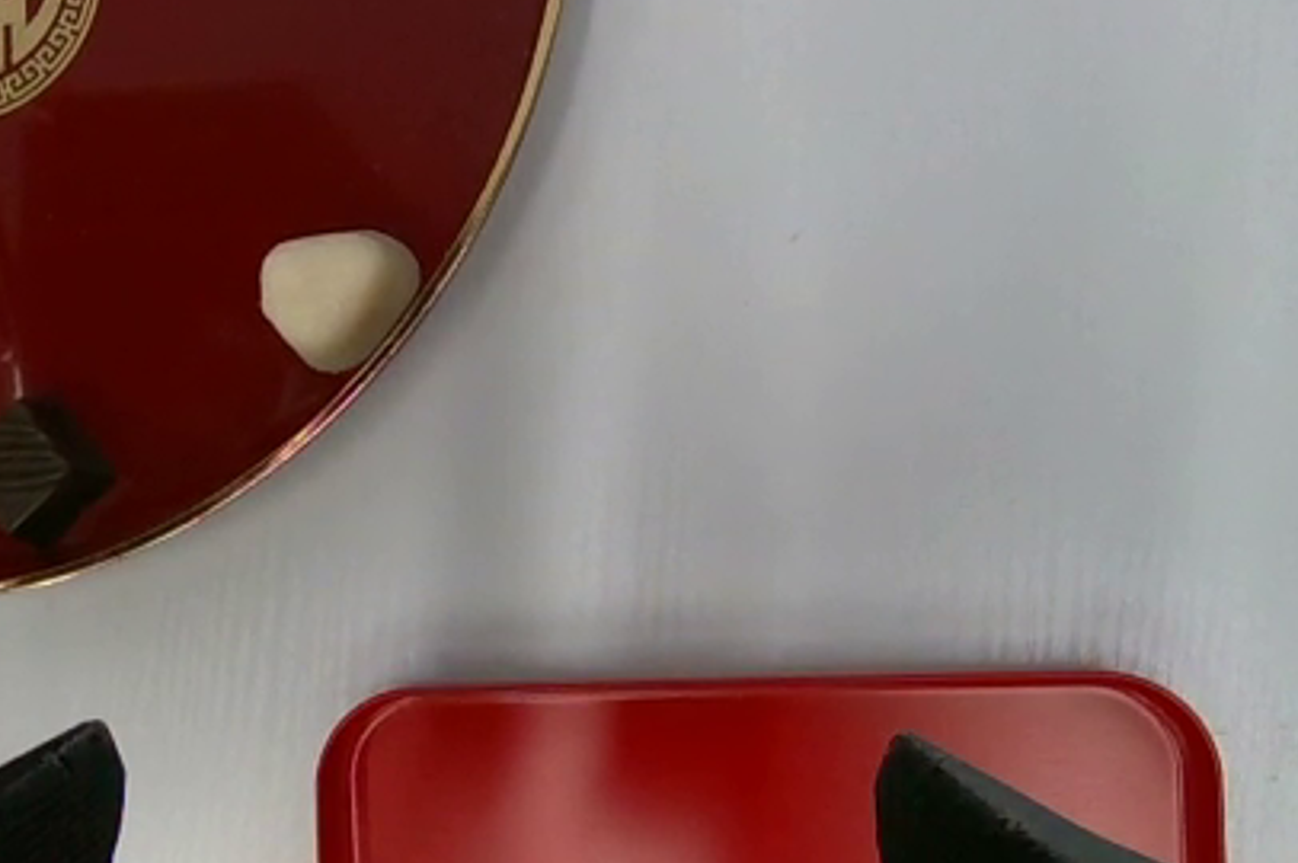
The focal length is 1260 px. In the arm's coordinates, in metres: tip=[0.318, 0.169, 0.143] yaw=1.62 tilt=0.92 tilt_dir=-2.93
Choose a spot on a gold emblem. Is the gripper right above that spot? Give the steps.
Gold emblem: at (4, 23)
Going straight down, the gripper lands at: (623, 713)
Offset right in the picture ~ -0.147 m
Offset up in the picture ~ 0.161 m
Picture right, in the arm's axes = (cos(yaw), sin(yaw)) = (cos(1.62), sin(1.62)) = (-0.049, 0.999)
Picture up, in the arm's axes = (-sin(yaw), cos(yaw)) = (-0.999, -0.049)
Move = offset right * picture right + offset up * picture up = -0.147 * (-0.049, 0.999) + 0.161 * (-0.999, -0.049) = (-0.154, -0.155) m
New position = tip + move = (0.318, 0.169) + (-0.154, -0.155) = (0.164, 0.014) m
Length of the move = sqrt((-0.154)**2 + (-0.155)**2) = 0.218 m
Lined up (within 0.02 m)? 0.218 >= 0.02, so no
